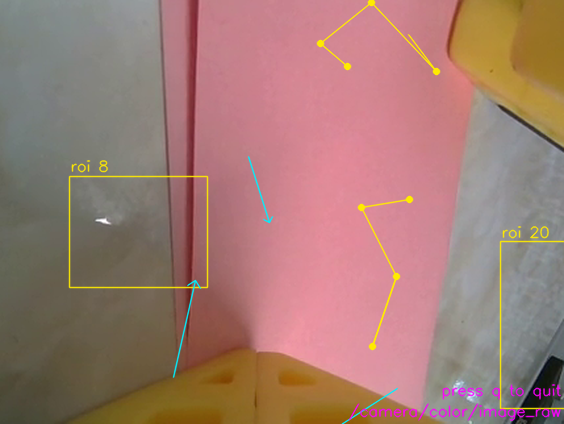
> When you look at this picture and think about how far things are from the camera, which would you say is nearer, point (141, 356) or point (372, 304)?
Point (141, 356) is closest.
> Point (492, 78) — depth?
That's 4.5 inches.
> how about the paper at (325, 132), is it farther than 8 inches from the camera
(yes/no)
No
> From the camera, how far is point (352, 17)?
3.4 inches.
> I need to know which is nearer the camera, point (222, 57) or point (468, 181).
Point (222, 57), by the look of it.
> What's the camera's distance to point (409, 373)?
6.7 inches or so.
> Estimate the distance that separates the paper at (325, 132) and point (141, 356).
Straight line: 1.9 inches.
